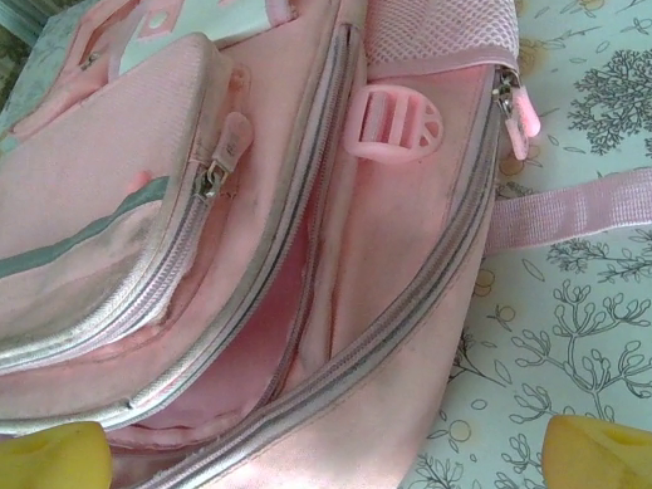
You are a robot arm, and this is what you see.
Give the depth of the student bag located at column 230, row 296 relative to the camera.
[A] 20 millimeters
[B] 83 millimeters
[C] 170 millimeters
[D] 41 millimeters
C

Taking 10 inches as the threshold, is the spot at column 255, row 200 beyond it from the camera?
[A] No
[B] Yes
A

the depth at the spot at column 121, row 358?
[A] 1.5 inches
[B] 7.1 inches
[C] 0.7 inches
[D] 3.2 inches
B

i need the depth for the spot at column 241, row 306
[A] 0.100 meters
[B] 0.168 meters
B

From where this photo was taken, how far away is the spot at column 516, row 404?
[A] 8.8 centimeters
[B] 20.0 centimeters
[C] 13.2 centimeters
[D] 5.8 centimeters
B

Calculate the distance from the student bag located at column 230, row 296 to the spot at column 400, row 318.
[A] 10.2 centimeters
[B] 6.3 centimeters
B

